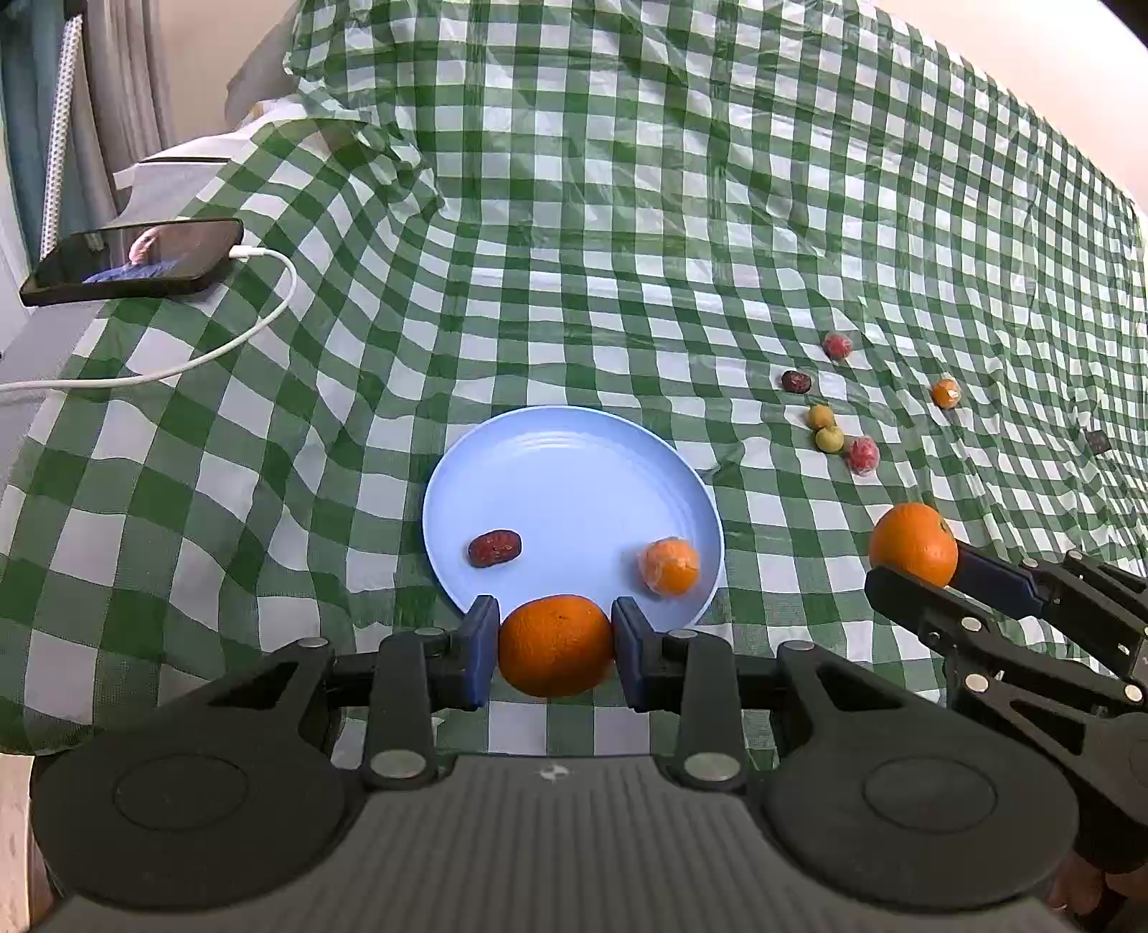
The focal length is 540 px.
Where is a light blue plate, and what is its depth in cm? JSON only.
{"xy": [587, 487], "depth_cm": 38.4}
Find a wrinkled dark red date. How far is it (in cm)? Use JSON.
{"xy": [500, 545], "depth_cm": 32.8}
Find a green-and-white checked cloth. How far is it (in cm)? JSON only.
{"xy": [631, 209], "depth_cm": 57.7}
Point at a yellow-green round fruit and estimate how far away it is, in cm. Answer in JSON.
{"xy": [831, 438], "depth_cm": 44.5}
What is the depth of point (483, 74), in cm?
47.9
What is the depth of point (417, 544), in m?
0.333
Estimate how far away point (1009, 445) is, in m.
0.514
